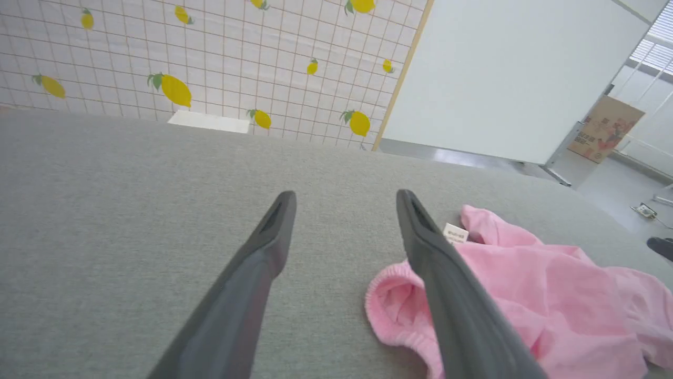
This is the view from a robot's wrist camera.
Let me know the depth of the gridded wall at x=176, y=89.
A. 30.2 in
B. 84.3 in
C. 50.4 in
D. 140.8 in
A

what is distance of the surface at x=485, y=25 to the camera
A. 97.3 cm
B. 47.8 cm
A

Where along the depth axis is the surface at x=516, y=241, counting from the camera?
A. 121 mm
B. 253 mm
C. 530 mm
B

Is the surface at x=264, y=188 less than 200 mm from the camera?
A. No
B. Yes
A

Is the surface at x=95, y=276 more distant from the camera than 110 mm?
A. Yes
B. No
A

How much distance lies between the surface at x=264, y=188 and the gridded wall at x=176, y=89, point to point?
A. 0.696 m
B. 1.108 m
A

